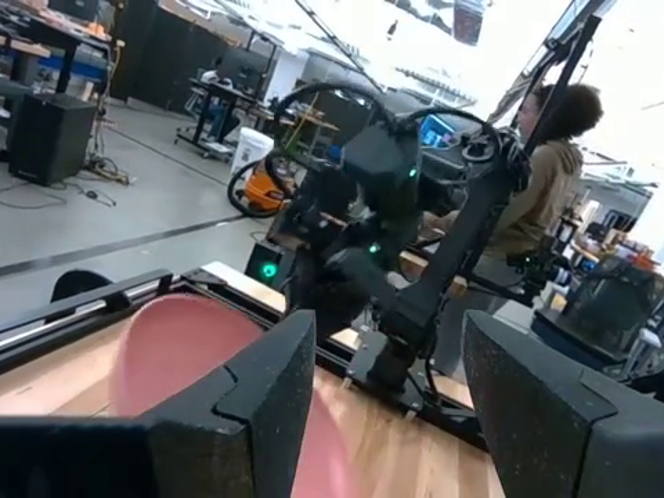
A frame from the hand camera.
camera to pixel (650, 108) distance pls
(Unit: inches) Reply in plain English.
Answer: The distance between the lens and pixel (650, 108) is 152.7 in.
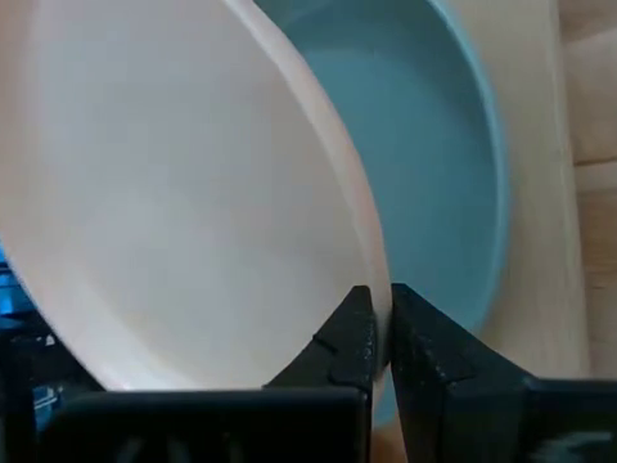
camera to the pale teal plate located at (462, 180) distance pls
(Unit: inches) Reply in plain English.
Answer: The distance between the lens and the pale teal plate located at (462, 180) is 5.6 in.
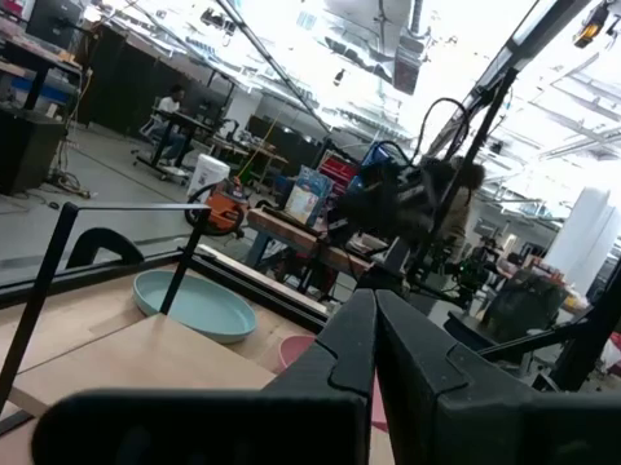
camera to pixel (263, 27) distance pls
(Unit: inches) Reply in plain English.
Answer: The distance between the lens and pixel (263, 27) is 191.9 in.
